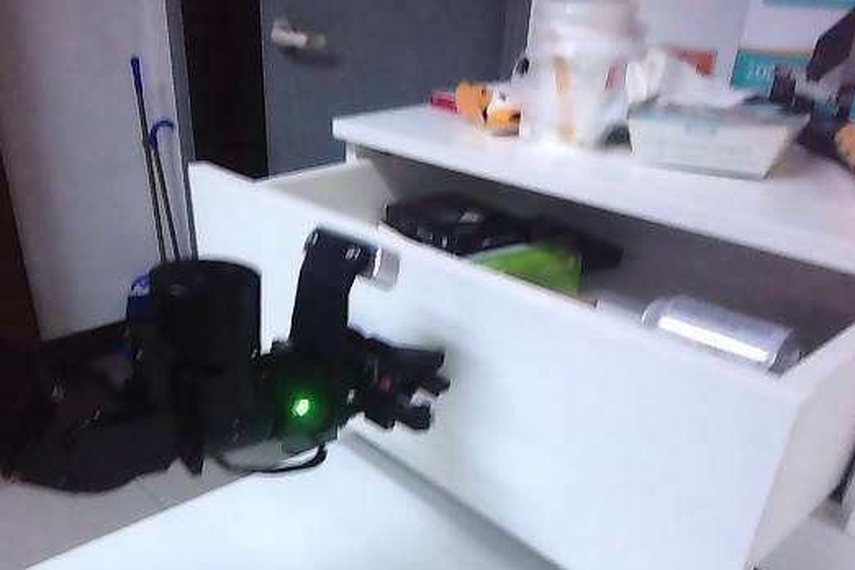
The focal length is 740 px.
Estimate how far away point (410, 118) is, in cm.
86.0
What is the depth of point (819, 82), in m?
0.76
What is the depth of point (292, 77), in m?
1.64
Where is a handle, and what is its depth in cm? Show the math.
Pixel: (287, 38)
Edges: (270, 31), (324, 39)
Apparent size = √((324 - 270)² + (39 - 31)²) = 55 px
Physical size ≈ 12.3 cm
Depth = focal length · physical size / apparent size = 740 · 12.3 / 55 = 165.5 cm
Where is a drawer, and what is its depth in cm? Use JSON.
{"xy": [647, 461], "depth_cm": 46.2}
